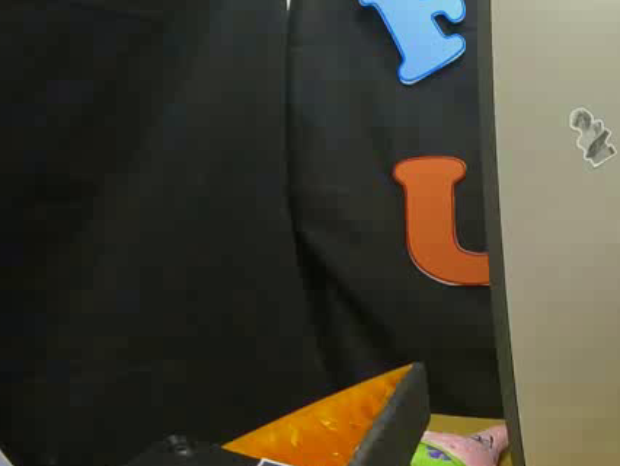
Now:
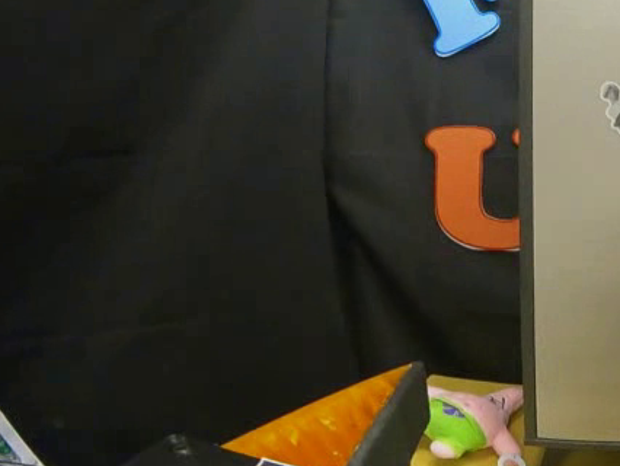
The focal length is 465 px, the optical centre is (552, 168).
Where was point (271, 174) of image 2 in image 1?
[235, 211]
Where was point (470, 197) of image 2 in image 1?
[443, 231]
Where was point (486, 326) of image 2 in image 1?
[465, 363]
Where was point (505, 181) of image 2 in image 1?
[474, 211]
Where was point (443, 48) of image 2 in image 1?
[407, 75]
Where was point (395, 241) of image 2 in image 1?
[368, 276]
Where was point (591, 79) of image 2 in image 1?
[559, 102]
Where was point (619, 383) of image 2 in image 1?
[606, 418]
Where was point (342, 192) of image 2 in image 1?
[312, 227]
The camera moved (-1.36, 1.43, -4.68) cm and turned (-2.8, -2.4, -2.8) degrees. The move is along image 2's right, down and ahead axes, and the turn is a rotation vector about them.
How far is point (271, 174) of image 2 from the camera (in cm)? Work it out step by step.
In image 1: (235, 211)
Lens distortion: too large to triangulate
Depth ≈ 84.0 cm
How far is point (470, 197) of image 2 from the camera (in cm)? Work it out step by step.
In image 1: (443, 231)
Lens distortion: too large to triangulate
Depth ≈ 104.9 cm
